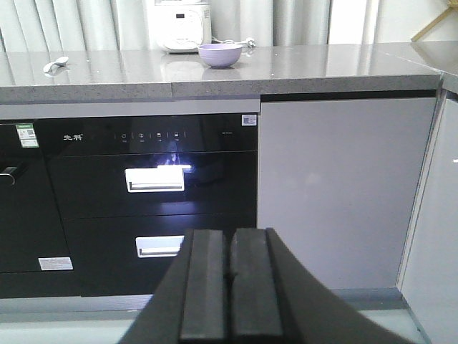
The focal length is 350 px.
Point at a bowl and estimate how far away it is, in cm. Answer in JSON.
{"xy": [218, 55], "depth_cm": 100.6}
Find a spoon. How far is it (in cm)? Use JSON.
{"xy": [61, 61], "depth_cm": 112.9}
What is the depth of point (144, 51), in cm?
143.6
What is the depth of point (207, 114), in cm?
95.3
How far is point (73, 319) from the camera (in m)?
1.24
